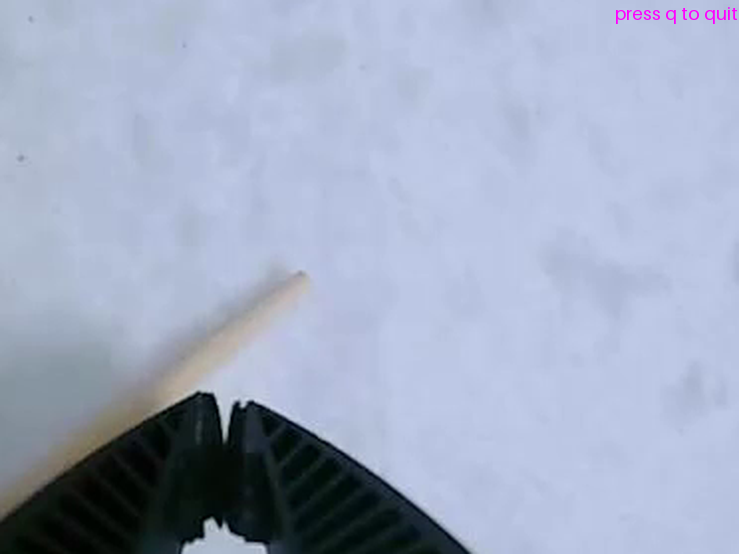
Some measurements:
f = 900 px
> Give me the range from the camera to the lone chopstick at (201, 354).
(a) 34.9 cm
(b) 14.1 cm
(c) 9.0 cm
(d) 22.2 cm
b
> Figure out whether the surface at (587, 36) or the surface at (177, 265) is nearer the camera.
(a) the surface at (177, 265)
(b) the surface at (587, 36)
a
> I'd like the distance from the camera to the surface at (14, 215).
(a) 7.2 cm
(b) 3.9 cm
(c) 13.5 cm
c
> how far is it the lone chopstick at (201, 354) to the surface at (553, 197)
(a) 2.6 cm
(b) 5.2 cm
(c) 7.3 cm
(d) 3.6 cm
c
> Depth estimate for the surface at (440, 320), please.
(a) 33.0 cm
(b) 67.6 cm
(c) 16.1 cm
c
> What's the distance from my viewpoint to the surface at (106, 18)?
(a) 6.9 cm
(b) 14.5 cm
b
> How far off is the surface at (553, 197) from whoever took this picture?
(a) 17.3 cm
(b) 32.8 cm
a
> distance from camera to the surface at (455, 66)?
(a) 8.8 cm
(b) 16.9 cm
b
